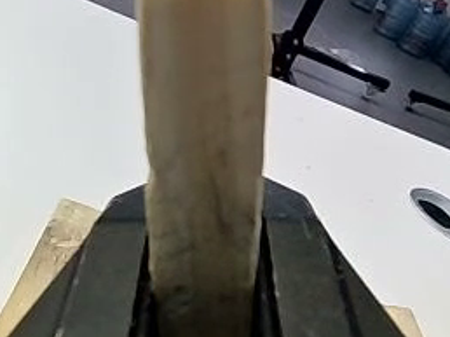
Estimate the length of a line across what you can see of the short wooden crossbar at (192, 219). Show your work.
Real span ≈ 1.3 cm
Opposite edges: (145, 219), (260, 219)
Apparent span = 260 - 145 = 115 px
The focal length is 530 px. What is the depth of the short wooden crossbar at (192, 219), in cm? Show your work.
Depth = focal length · real span / apparent span = 530 · 1.3 / 115 = 6.0 cm
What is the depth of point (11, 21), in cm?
33.5
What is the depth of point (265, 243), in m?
0.068
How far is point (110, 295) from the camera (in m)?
0.063
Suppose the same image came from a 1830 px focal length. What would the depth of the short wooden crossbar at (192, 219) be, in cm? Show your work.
Depth = focal length · real span / apparent span = 1830 · 1.3 / 115 = 20.7 cm
